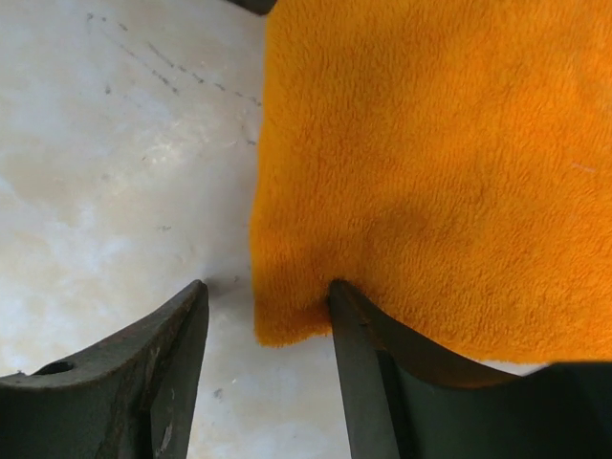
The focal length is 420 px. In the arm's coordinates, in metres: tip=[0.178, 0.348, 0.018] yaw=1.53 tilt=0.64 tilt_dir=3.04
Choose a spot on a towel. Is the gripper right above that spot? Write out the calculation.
Towel: pixel (471, 182)
Spot straight below the gripper: (271, 289)
Offset right in the picture ≈ 0.062 m
Offset up in the picture ≈ 0.040 m
Picture right, in the arm's axes = (cos(yaw), sin(yaw)) = (cos(1.53), sin(1.53)) = (0.041, 0.999)
Picture up, in the arm's axes = (-sin(yaw), cos(yaw)) = (-0.999, 0.041)
Move = offset right × picture right + offset up × picture up = 0.062 × (0.041, 0.999) + 0.040 × (-0.999, 0.041) = (-0.037, 0.064) m
Goal = tip + move = (0.178, 0.348) + (-0.037, 0.064) = (0.141, 0.412) m
Length of the move = √((-0.037)² + 0.064²) = 0.074 m
Lined up (within 0.02 m)? 0.074 ≥ 0.02, so no
